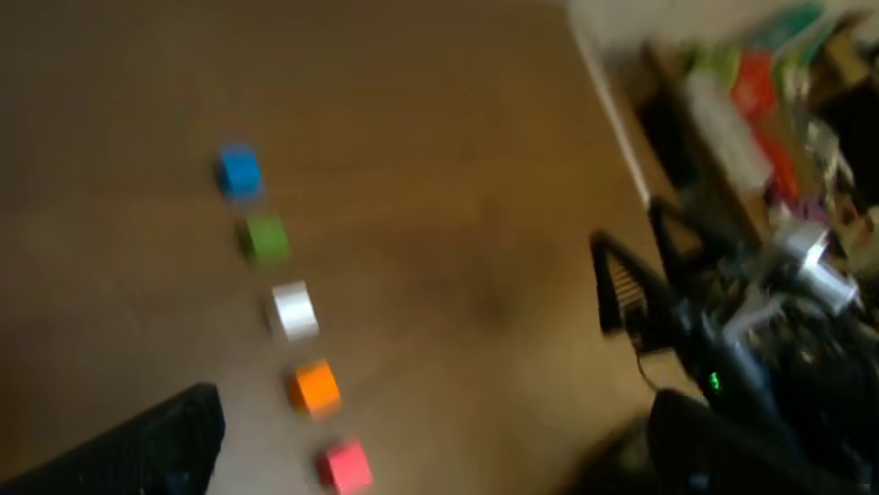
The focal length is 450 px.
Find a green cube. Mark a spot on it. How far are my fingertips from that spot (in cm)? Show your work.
Where the fingertips would meet: at (430, 413), depth ≈ 9.6 cm
Green cube: at (264, 235), depth ≈ 34.2 cm
Ahead = object depth − fingertip depth = 34.2 − 9.6 = 24.6 cm
Right of the fingertips ≈ -12.7 cm
Down from the fingertips ≈ -4.6 cm
Total distance = √(ahead² + right² + down²) = √(24.6² + (-12.7)² + (-4.6)²) = 28.1 cm
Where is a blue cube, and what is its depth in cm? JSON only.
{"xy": [239, 167], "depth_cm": 35.1}
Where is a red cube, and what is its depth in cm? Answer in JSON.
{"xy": [346, 473], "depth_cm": 32.2}
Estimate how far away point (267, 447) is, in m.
0.309
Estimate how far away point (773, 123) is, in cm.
139.5
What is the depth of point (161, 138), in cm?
35.0
